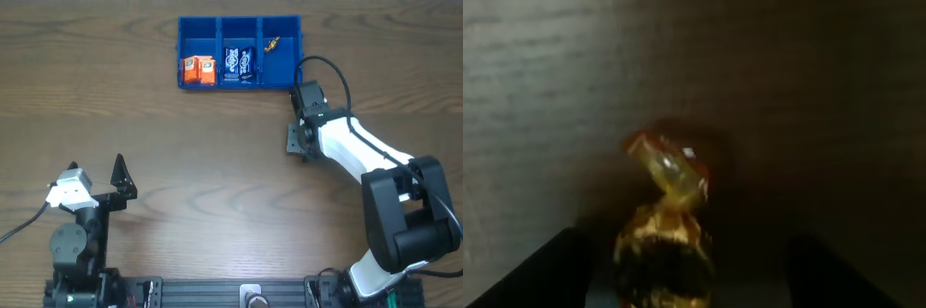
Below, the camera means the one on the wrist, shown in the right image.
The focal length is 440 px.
Measured at the fingertips, my distance to the loose candy at pixel column 663, row 254 is 0.6 inches.
